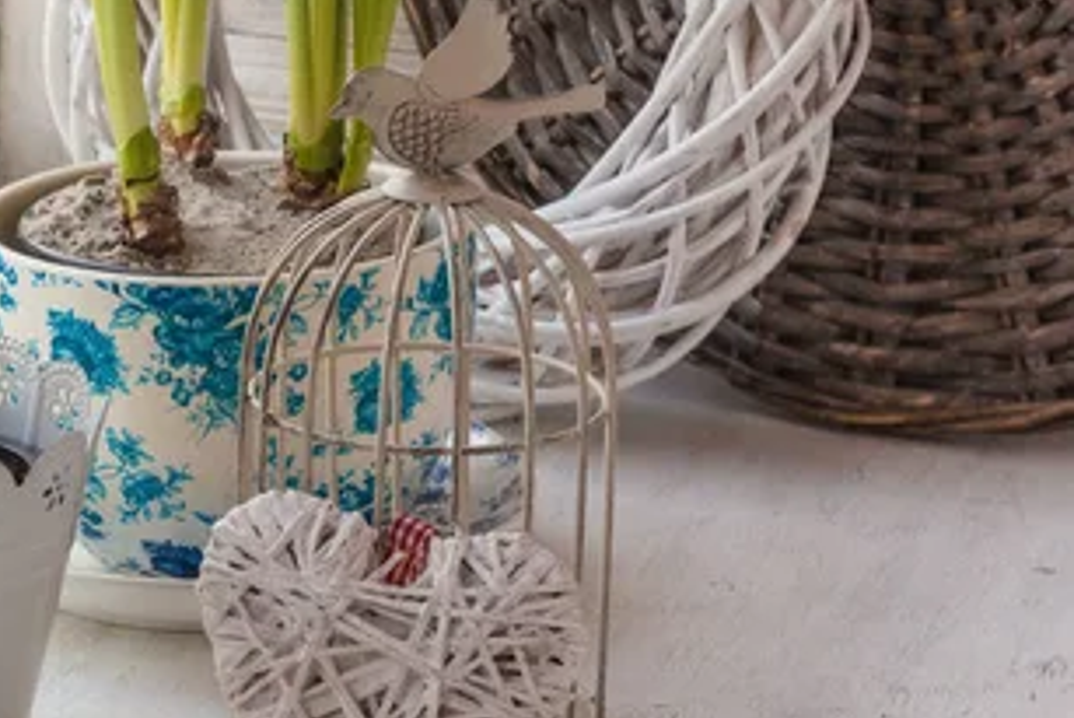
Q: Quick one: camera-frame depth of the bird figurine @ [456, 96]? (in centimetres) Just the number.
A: 124
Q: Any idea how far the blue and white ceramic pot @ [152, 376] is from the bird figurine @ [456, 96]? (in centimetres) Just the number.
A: 17
